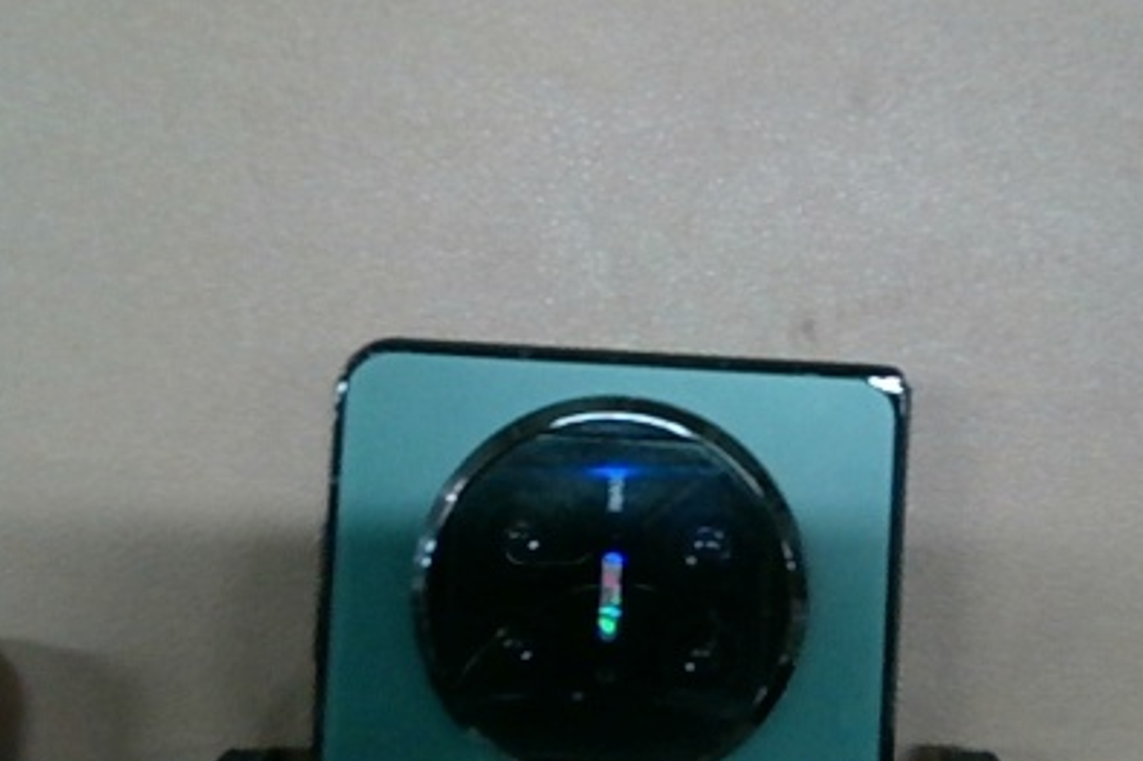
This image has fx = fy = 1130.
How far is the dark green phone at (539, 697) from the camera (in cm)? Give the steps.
Real size ≈ 6.9 cm
Edge pixels: (321, 686), (890, 717)
Apparent size = sqrt((890 - 321)^2 + (717 - 686)^2) = 570 px
Depth = focal length * real size / apparent size = 1130 * 6.9 / 570 = 13.7 cm
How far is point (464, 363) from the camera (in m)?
0.14
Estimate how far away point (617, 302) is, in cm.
14.8
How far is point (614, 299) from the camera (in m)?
0.15
